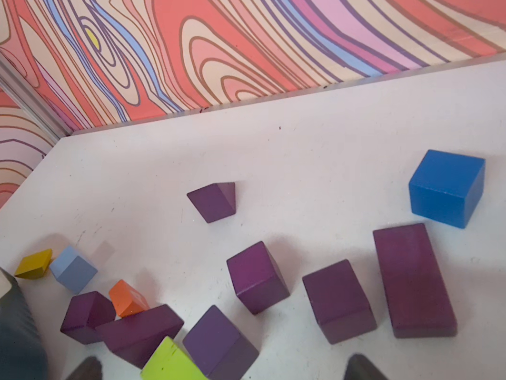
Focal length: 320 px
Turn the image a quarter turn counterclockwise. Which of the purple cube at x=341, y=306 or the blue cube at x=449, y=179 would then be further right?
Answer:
the purple cube
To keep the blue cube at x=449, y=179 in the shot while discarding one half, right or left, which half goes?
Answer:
left
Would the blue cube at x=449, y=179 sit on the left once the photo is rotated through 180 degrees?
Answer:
yes
